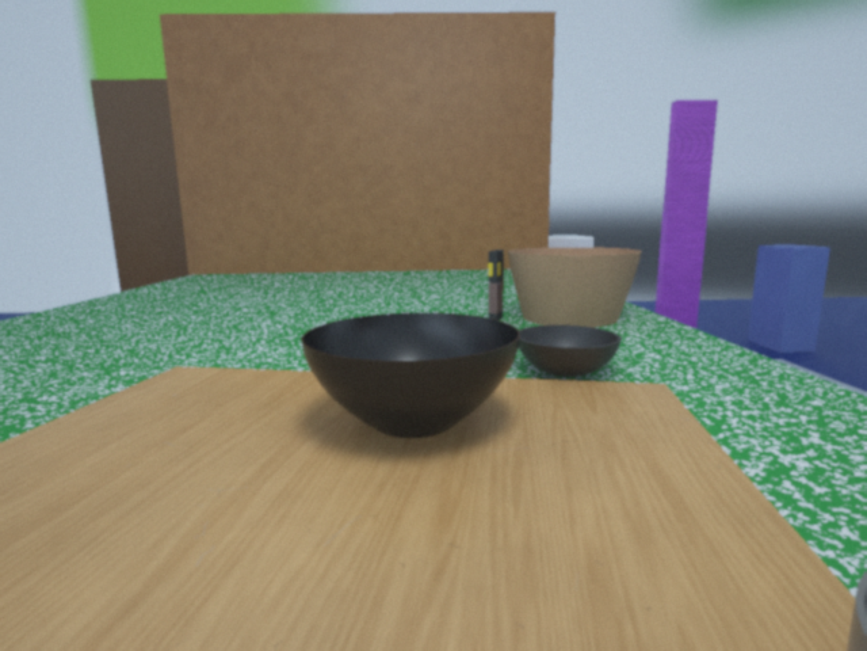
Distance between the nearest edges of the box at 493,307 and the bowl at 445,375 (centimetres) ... 26.2
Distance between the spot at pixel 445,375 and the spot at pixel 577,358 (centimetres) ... 16.6
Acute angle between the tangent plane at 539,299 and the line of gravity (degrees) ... 16
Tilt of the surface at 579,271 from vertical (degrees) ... 12
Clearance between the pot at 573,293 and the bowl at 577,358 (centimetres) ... 12.3
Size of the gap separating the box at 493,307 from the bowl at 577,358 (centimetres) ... 16.9
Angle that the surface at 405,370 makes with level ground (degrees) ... 82
